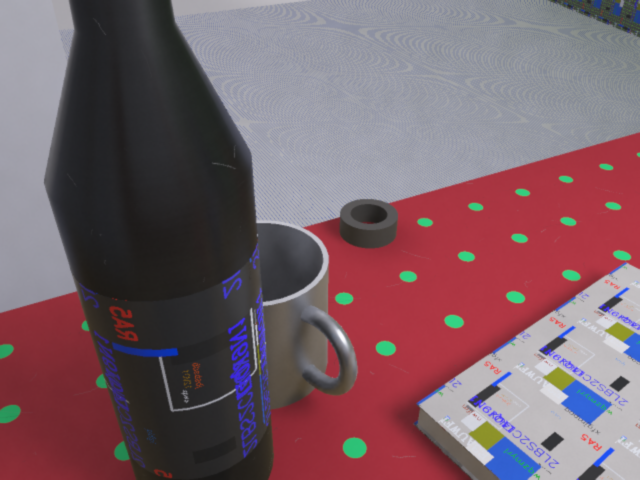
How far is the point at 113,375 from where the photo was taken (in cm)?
24.2

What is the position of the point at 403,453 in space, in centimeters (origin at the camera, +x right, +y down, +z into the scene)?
(4.7, 12.1, 33.0)

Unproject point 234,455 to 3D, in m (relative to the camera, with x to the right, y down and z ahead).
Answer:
(-0.041, 0.102, 0.275)

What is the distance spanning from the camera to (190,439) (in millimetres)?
256

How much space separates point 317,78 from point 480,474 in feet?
10.41

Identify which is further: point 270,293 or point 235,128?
point 270,293

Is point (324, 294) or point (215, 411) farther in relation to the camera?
point (324, 294)

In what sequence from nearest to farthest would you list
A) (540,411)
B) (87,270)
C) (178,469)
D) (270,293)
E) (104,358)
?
(87,270)
(104,358)
(178,469)
(540,411)
(270,293)

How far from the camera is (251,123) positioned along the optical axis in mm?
2793

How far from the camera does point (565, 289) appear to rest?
17.64 inches

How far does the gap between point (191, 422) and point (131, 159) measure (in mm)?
123

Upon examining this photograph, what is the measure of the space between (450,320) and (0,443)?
297 millimetres

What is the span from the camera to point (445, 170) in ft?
7.89

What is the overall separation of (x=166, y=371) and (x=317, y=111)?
2.77 m

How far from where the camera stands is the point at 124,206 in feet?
0.62

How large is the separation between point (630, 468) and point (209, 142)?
0.27 m

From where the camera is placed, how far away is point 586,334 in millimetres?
381

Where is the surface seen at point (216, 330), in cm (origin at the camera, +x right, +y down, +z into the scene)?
(-4.1, 3.6, 22.8)

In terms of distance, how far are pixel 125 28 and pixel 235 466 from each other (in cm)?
20.3

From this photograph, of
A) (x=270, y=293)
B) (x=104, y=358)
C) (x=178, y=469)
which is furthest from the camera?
(x=270, y=293)

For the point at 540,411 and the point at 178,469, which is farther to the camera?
the point at 540,411

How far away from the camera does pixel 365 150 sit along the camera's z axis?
2557 millimetres

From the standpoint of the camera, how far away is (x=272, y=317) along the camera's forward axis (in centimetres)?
31.2
